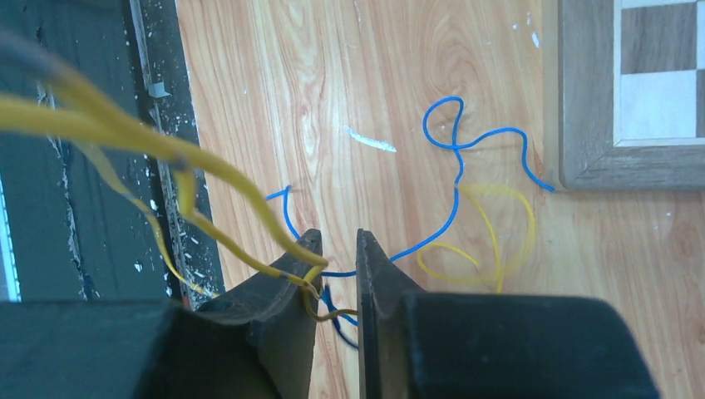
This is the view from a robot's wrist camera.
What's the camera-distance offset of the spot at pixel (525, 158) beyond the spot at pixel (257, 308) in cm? 12.5 cm.
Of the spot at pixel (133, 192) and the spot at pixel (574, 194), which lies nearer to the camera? The spot at pixel (574, 194).
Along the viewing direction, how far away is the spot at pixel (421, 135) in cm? 20.7 cm.
